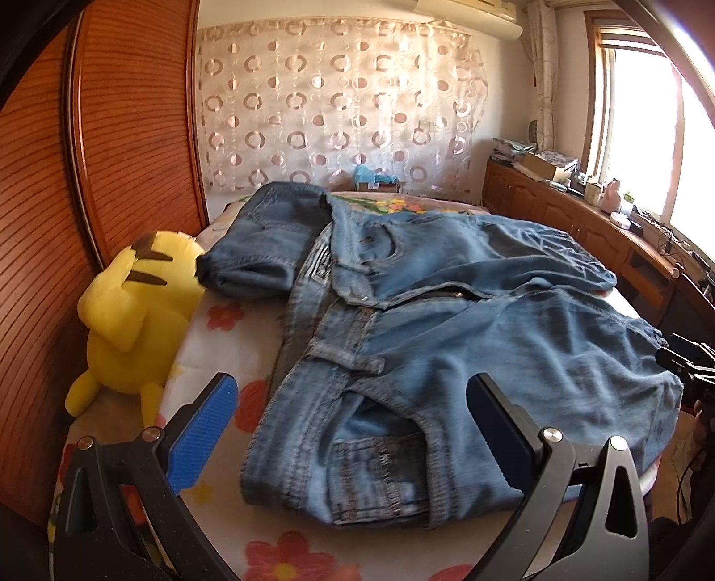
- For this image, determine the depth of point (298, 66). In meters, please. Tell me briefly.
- The depth is 1.374 m.
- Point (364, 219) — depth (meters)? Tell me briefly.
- Maybe 0.409 m.
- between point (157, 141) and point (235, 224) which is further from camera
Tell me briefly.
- It's point (157, 141).
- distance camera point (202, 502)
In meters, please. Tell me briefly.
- Estimated at 0.121 m.
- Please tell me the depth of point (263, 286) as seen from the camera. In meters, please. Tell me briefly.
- Depth: 0.244 m.
